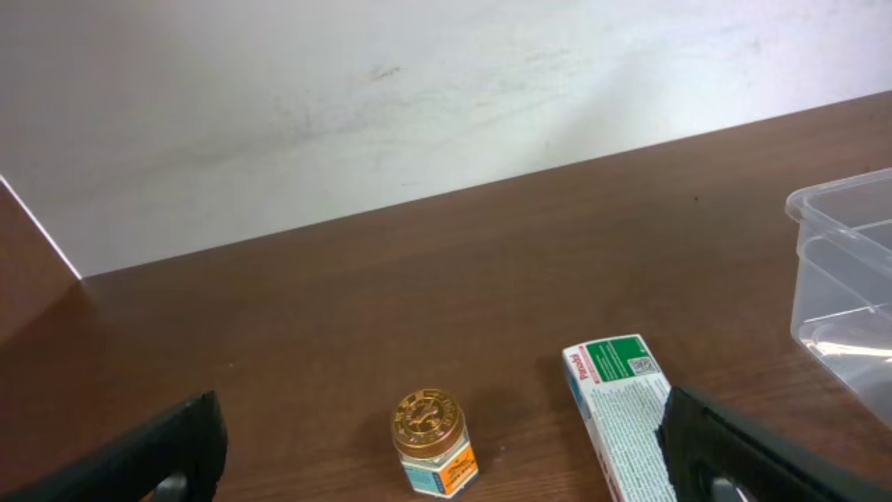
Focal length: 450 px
sideways and up-down TCP shift to the small gold-lidded jar - 0.9 centimeters left, 11.4 centimeters down.
the box at (618, 382) left-right offset from the gripper axis - 10.0 centimeters right.
the container at (841, 209) offset from gripper (L/R) - 22.7 centimeters right.
TCP to the small gold-lidded jar along tool axis - 10.0 centimeters.
